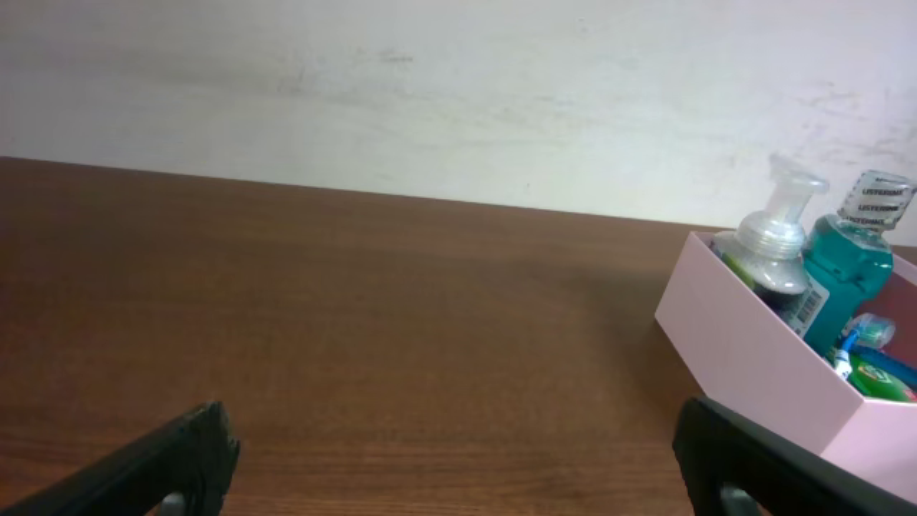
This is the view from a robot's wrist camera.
Which is closer, the mouthwash bottle at (848, 255) or the container at (760, 370), to the gripper fingertips? Reply in plain English.
=> Should be the container.
